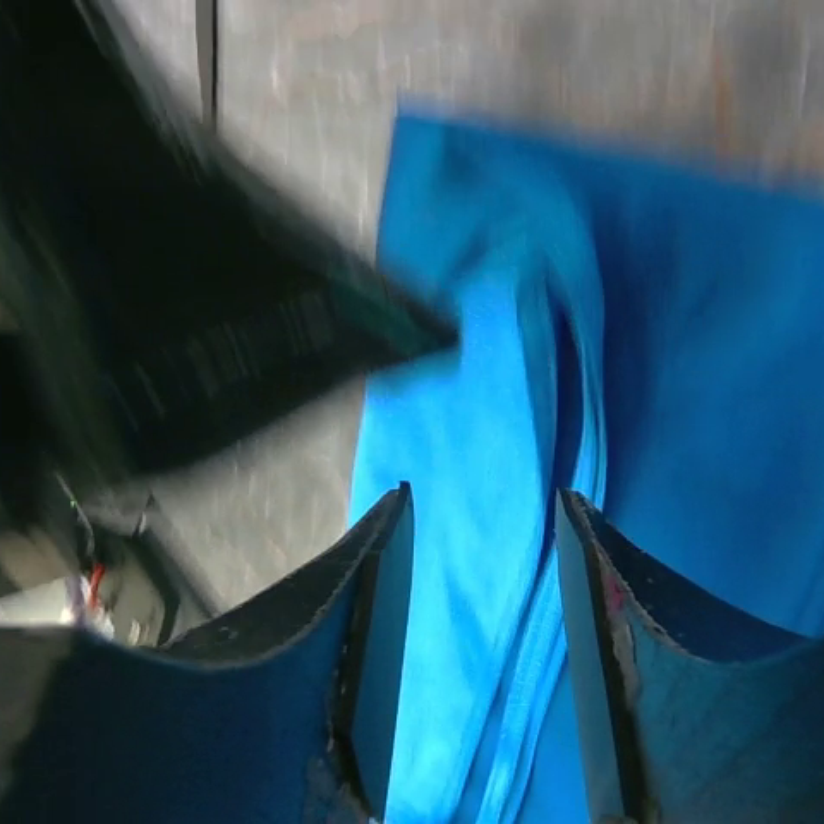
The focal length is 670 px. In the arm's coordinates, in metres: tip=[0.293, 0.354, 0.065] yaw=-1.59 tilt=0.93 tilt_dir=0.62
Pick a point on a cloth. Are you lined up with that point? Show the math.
Cloth: at (780, 364)
Where the gripper would land if it went straight down: (593, 465)
Gap right in the image ~ 0.046 m
Gap up in the image ~ 0.031 m
Image right, in the arm's axes = (cos(yaw), sin(yaw)) = (cos(-1.59), sin(-1.59)) = (-0.019, -1.000)
Image up, in the arm's axes = (-sin(yaw), cos(yaw)) = (1.000, -0.019)
Move = gap right * image right + gap up * image up = 0.046 * (-0.019, -1.000) + 0.031 * (1.000, -0.019) = (0.030, -0.047) m
New position = tip + move = (0.293, 0.354) + (0.030, -0.047) = (0.323, 0.307) m
Distance to move = sqrt(0.030**2 + (-0.047)**2) = 0.056 m
Lined up (within 0.02 m)? 0.056 >= 0.02, so no
